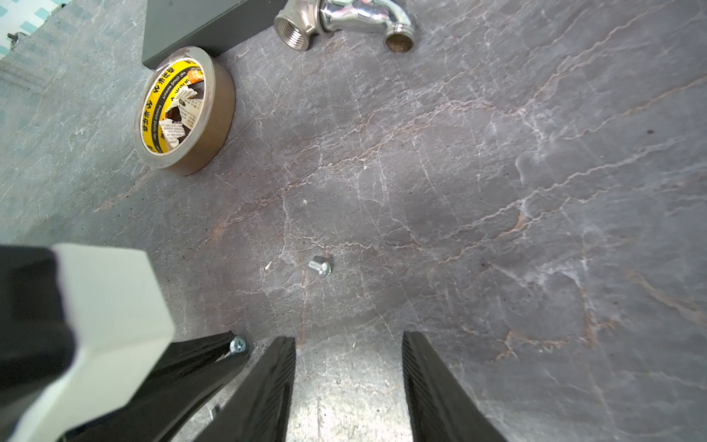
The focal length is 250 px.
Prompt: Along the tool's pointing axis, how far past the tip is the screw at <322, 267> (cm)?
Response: 5.7 cm

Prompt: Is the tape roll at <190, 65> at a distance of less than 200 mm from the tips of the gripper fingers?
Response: no

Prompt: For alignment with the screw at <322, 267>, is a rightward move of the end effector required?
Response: no

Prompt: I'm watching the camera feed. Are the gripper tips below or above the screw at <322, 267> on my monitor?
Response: below

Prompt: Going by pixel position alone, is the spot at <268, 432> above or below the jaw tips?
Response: below

